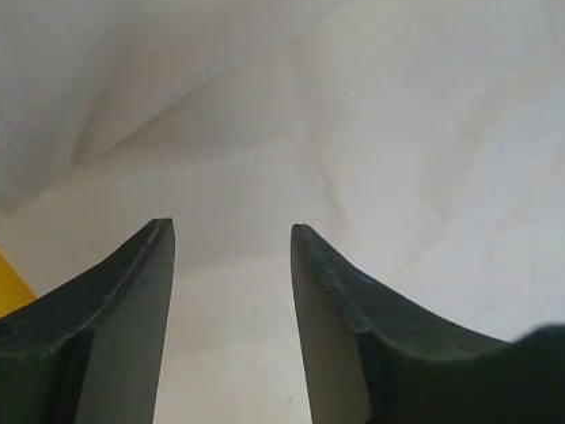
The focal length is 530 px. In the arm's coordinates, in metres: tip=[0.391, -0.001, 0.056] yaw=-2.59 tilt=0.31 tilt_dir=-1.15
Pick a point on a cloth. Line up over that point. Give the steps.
Cloth: pixel (452, 11)
Going straight down, the gripper lands at: (227, 164)
Offset right in the picture: about 0.065 m
Offset up in the picture: about 0.052 m
Picture right, in the arm's axes = (cos(yaw), sin(yaw)) = (cos(-2.59), sin(-2.59)) = (-0.852, -0.524)
Picture up, in the arm's axes = (-sin(yaw), cos(yaw)) = (0.524, -0.852)
Move = offset right * picture right + offset up * picture up = 0.065 * (-0.852, -0.524) + 0.052 * (0.524, -0.852) = (-0.028, -0.078) m
Goal = tip + move = (0.391, -0.001) + (-0.028, -0.078) = (0.363, -0.079) m
Length of the move = sqrt((-0.028)^2 + (-0.078)^2) = 0.083 m
Lined up before the move (within 0.02 m)? 0.083 >= 0.02, so no
